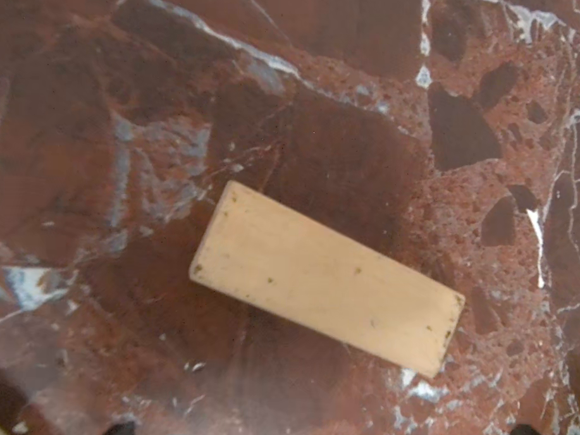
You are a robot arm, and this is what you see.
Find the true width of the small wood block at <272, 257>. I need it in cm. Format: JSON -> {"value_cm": 2.4}
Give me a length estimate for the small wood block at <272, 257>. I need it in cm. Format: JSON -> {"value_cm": 7.5}
